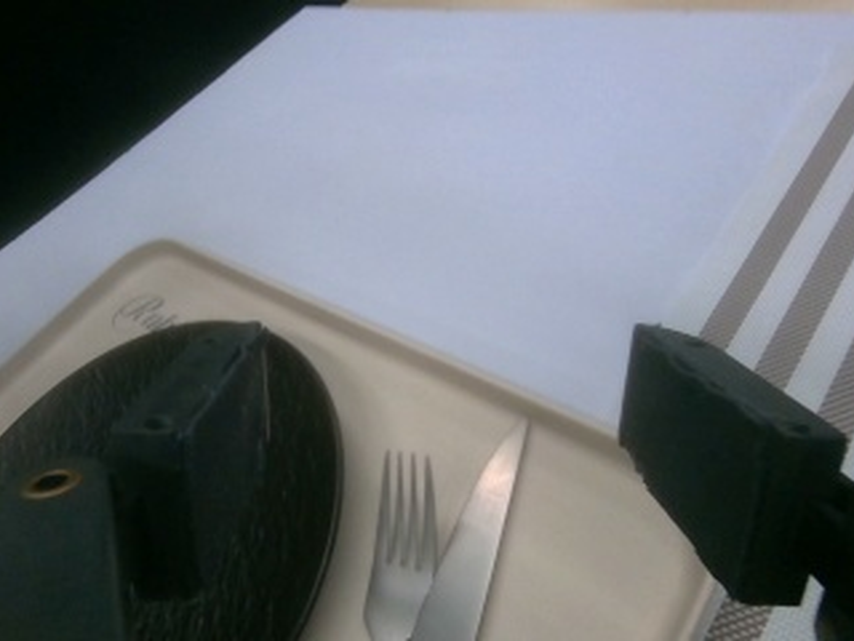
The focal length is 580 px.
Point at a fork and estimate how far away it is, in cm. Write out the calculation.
Pixel: (406, 554)
Edge pixels: (376, 544), (437, 552)
Size in pixels = √((437 - 376)² + (552 - 544)²) = 62 px
True size ≈ 2.3 cm
Distance from the camera = focal length × true size / size in pixels = 580 × 2.3 / 62 = 21.5 cm
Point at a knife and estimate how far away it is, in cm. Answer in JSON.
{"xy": [465, 599], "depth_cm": 19.0}
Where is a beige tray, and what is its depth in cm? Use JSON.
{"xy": [601, 578], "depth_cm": 18.3}
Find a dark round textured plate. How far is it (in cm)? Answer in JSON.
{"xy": [252, 602], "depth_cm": 20.1}
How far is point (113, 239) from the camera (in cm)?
43.2
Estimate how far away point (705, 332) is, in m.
0.229
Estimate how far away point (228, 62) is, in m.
0.678
